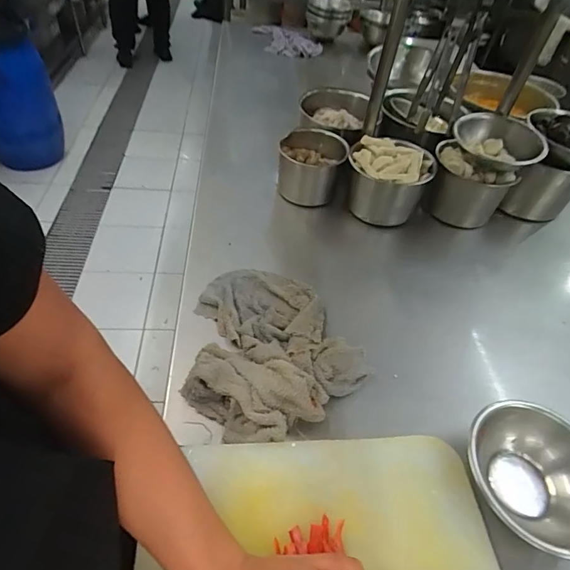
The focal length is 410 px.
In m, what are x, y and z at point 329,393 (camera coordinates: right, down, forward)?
(0.056, 0.137, 0.514)

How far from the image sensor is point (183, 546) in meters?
0.320

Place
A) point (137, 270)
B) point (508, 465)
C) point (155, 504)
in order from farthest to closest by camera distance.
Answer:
1. point (137, 270)
2. point (508, 465)
3. point (155, 504)

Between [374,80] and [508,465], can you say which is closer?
[508,465]

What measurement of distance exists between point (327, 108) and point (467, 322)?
0.539 metres

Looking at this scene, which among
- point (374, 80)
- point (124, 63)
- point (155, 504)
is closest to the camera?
point (155, 504)

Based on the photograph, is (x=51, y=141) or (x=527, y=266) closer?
(x=527, y=266)

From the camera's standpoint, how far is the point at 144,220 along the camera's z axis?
1876 millimetres

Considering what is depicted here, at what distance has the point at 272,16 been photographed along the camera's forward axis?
1.590 metres

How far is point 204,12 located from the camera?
2.363 metres

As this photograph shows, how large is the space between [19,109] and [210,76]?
88.7cm

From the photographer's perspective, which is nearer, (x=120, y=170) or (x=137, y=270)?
(x=137, y=270)

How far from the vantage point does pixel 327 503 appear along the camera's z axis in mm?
426

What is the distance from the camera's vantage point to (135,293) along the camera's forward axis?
1.674 meters

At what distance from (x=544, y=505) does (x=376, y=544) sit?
206 mm

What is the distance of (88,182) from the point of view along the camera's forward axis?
2006 millimetres

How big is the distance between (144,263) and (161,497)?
4.935 feet

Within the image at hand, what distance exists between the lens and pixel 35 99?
5.770ft

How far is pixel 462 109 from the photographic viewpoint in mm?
873

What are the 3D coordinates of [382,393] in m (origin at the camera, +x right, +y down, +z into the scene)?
(0.131, 0.146, 0.547)

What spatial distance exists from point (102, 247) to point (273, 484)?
158.1 centimetres

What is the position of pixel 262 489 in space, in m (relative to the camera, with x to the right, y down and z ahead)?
(-0.023, 0.215, 0.428)

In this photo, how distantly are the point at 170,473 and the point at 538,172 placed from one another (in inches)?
30.53
